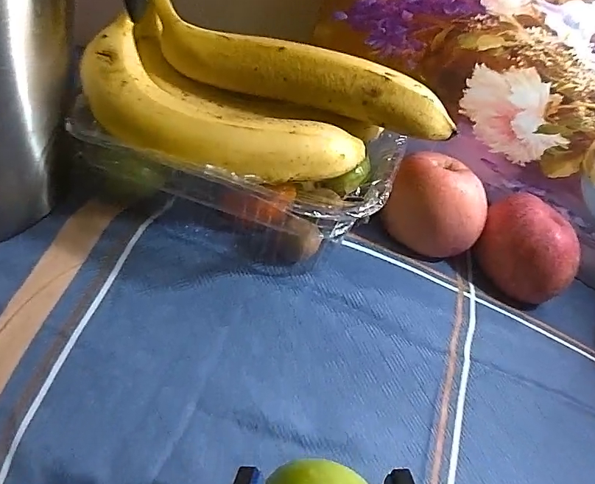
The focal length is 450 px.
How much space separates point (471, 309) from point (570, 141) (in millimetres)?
152

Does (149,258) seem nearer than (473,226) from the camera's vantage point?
Yes

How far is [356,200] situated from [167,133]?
3.91 inches

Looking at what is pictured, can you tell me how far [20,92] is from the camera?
0.588 feet

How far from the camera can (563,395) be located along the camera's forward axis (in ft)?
0.81

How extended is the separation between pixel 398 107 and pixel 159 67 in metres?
0.13

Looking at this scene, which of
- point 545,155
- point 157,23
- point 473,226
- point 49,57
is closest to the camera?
point 49,57

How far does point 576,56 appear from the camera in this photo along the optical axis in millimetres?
254

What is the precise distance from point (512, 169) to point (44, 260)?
1.037 feet

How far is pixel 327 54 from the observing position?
23.5 cm

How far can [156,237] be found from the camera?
25.1cm

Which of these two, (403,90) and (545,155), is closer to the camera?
(403,90)

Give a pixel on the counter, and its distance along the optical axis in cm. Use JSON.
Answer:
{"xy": [164, 358], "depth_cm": 20.3}

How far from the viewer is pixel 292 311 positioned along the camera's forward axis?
238mm

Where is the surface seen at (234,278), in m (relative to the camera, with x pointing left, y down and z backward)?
(0.034, 0.019, -0.244)

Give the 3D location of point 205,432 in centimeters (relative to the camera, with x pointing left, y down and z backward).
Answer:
(4.2, 8.2, -18.3)

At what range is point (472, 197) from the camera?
0.884 feet

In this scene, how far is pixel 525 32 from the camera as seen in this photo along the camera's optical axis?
0.26 meters
